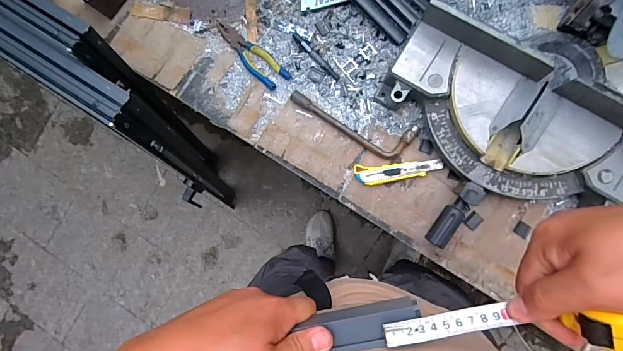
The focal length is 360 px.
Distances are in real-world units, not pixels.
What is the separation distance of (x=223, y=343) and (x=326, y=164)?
1.627ft

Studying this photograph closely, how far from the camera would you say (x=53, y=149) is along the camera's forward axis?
5.036 ft

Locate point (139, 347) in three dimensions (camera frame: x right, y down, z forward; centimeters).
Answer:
(-12.8, 12.8, 26.0)

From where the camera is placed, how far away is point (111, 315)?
146.1 centimetres

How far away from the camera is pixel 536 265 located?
277mm

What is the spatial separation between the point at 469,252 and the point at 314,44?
1.699 ft

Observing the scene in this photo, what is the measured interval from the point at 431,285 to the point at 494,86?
14.48 inches

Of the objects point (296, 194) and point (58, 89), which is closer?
point (58, 89)

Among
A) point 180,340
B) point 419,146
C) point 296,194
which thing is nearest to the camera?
point 180,340

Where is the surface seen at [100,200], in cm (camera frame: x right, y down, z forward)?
(-89.0, 10.5, 148.9)

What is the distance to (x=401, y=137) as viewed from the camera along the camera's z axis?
0.701 meters

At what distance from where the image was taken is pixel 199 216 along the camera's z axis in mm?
1452

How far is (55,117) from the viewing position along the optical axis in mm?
1530

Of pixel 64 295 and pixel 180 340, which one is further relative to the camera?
pixel 64 295

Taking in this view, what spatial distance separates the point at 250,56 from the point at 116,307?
125.8 centimetres

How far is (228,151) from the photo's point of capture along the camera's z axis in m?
1.446

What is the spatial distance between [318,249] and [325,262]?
0.192 feet

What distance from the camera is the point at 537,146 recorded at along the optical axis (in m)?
0.618

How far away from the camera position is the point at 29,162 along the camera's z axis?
5.043 feet

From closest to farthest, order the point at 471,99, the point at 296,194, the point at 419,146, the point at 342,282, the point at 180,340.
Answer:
1. the point at 180,340
2. the point at 342,282
3. the point at 471,99
4. the point at 419,146
5. the point at 296,194

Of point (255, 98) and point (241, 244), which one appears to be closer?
point (255, 98)

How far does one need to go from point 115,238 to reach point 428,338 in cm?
150.3

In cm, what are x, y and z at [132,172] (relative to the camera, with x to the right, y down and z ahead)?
(-75.3, -1.1, 148.7)
